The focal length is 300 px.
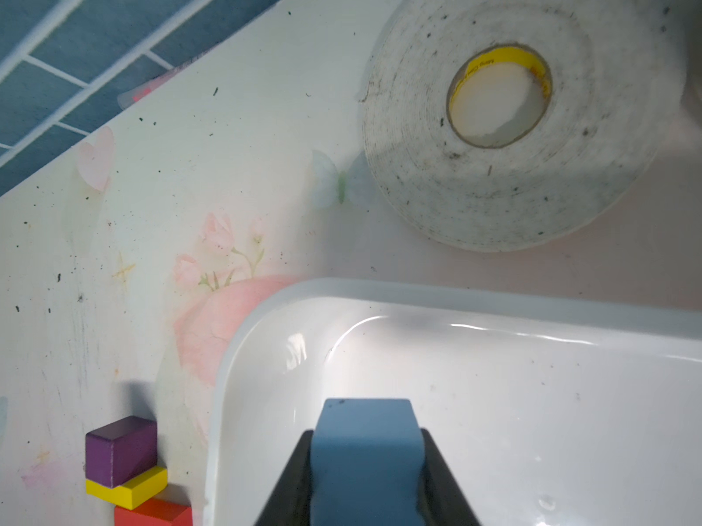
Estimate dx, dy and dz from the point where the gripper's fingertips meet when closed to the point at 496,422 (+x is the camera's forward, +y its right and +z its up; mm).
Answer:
(33, 61, -12)

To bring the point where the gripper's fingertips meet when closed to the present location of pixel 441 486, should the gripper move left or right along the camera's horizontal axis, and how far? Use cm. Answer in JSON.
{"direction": "right", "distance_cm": 1.7}

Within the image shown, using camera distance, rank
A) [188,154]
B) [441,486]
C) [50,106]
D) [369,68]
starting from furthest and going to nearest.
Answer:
1. [50,106]
2. [188,154]
3. [369,68]
4. [441,486]

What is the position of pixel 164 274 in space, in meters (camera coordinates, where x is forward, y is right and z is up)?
(0.226, -0.139, -0.008)

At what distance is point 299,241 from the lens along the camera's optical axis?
179 millimetres

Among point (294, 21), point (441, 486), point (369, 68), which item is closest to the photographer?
point (441, 486)

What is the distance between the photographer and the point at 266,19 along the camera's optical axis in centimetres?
19.6

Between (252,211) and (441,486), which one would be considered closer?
(441,486)

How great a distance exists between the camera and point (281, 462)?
0.424ft

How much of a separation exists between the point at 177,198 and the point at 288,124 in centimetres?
10.3

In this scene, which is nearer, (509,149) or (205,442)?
(509,149)

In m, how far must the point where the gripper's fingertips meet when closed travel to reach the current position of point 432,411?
0.06

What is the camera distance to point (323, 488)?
0.07m

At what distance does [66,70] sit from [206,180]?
0.435ft

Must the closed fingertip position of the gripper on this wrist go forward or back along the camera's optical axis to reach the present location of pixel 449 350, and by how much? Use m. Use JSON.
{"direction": "forward", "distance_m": 0.043}

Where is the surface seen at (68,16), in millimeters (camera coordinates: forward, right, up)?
(194, -175, 142)

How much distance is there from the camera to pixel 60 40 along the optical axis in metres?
0.21

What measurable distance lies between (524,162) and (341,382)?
0.13 metres

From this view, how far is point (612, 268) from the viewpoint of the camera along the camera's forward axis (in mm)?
115

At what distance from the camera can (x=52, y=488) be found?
0.903ft

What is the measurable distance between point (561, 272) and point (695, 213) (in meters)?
0.05

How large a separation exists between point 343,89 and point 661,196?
0.15m

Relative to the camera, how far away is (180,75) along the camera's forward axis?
227 millimetres

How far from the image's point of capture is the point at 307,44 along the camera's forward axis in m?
0.18

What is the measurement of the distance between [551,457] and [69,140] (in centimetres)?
42.5

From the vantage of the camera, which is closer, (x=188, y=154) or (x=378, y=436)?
(x=378, y=436)

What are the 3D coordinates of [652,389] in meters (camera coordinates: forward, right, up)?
(0.107, 0.115, -0.045)
